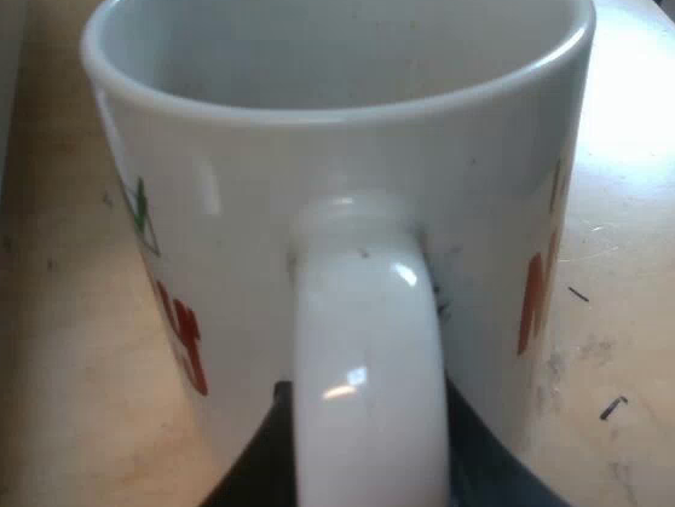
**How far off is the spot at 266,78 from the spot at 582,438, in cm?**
11.5

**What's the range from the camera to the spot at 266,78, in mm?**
155

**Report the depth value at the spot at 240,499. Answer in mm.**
71

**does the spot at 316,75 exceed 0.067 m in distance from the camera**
Yes

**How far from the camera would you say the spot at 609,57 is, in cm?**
30.1

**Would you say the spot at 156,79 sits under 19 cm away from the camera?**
Yes

